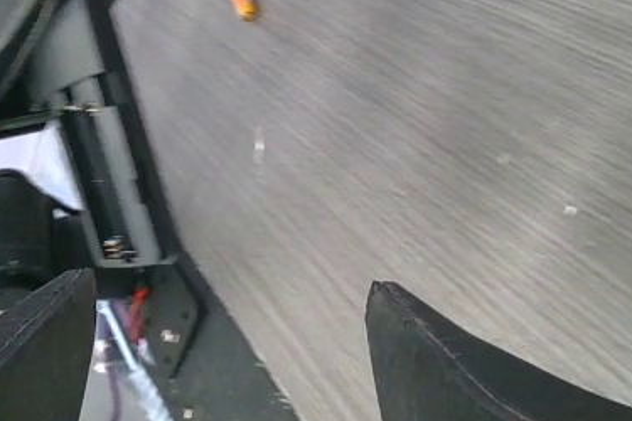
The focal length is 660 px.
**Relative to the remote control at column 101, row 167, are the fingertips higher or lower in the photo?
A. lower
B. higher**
A

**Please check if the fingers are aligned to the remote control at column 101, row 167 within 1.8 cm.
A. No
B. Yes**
A

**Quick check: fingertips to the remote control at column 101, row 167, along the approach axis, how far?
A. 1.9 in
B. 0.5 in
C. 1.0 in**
A

